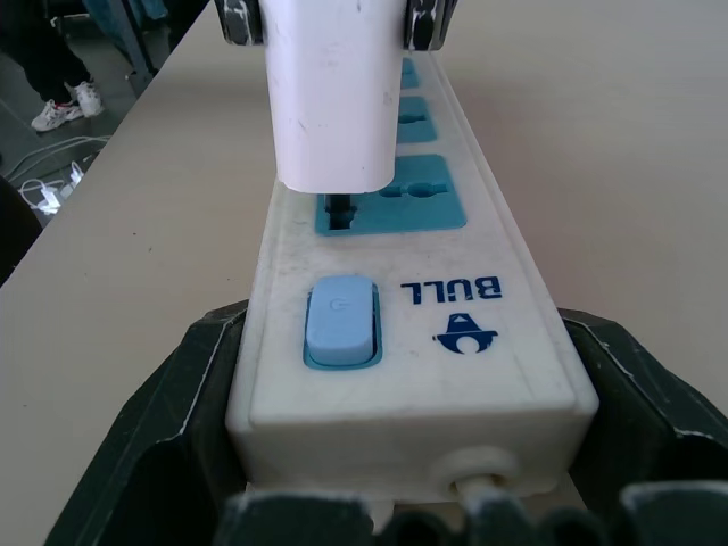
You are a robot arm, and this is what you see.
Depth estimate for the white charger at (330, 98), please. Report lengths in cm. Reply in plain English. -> Estimated at 7.5 centimetres.
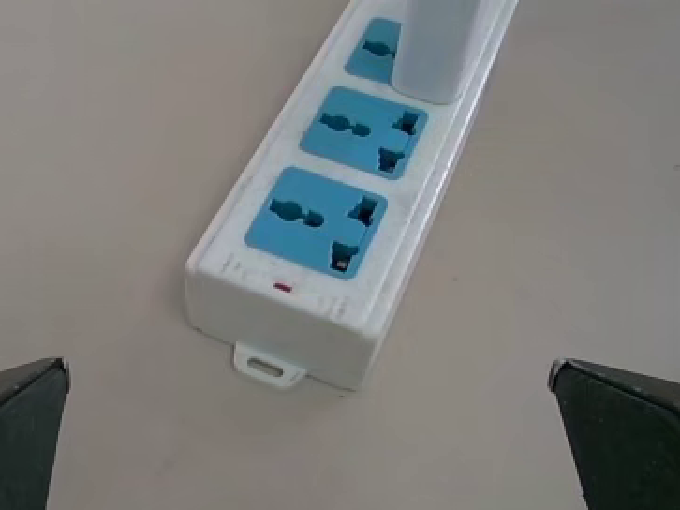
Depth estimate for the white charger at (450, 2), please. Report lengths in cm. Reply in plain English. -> Estimated at 22.1 centimetres.
